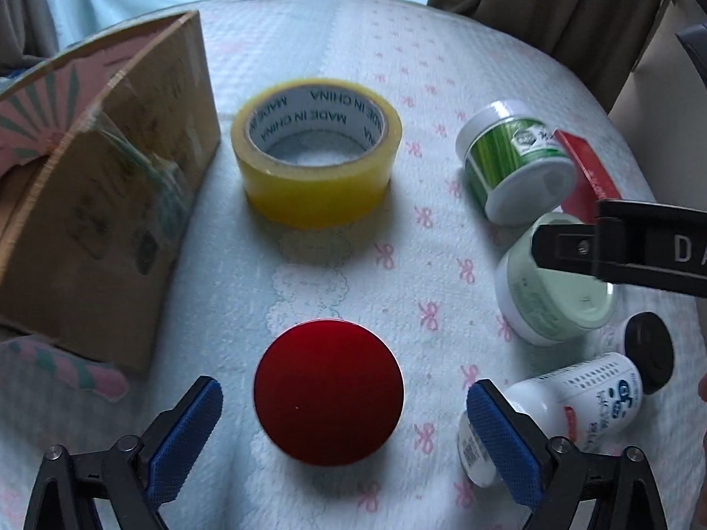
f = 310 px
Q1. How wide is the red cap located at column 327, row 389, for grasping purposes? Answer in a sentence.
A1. The width of the red cap located at column 327, row 389 is 0.048m.

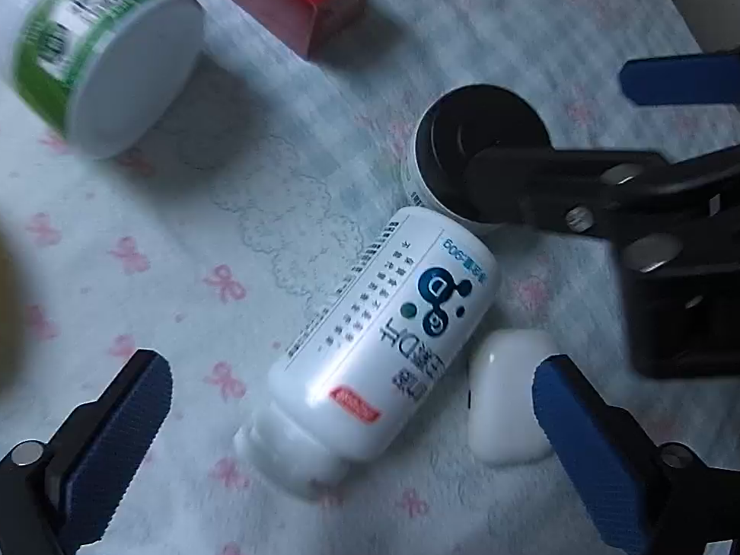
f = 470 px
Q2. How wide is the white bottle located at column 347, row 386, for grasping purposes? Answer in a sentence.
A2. The width of the white bottle located at column 347, row 386 is 0.044m.

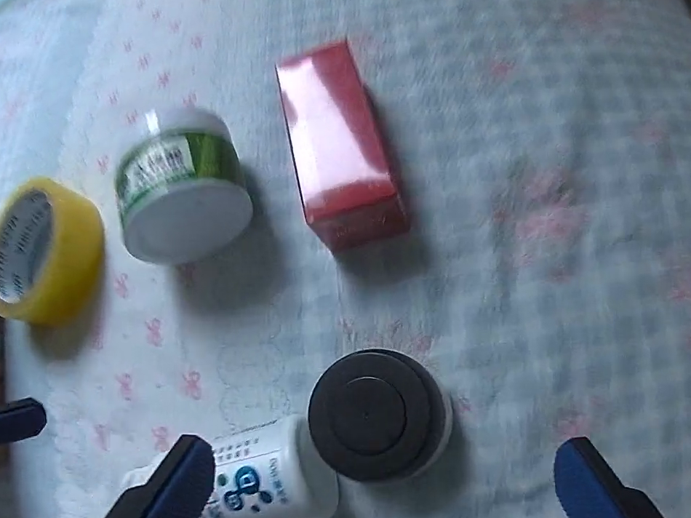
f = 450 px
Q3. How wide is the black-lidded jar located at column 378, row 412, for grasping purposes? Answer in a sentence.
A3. The width of the black-lidded jar located at column 378, row 412 is 0.055m.

